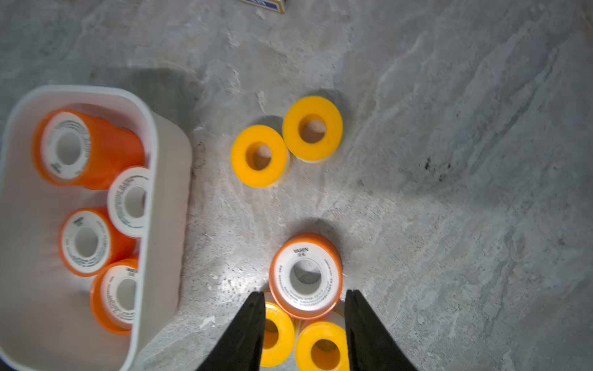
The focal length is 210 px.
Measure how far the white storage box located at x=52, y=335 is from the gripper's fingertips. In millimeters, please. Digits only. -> 308
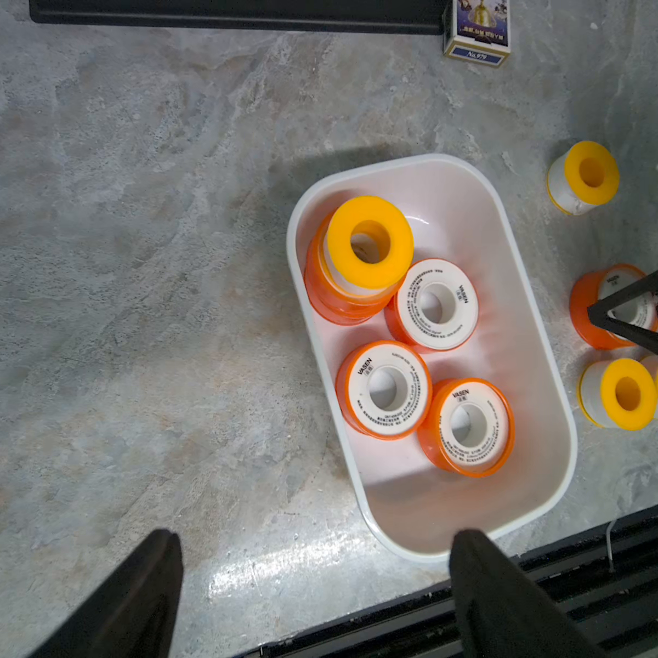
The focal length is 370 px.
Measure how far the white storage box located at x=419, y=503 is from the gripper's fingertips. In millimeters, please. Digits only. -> 214
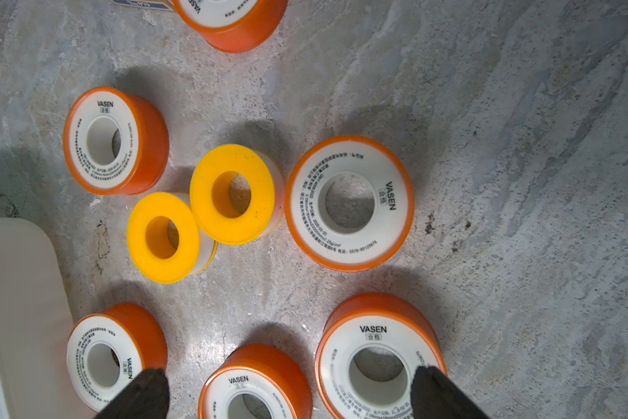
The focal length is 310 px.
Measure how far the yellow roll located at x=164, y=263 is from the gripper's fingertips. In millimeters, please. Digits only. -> 137
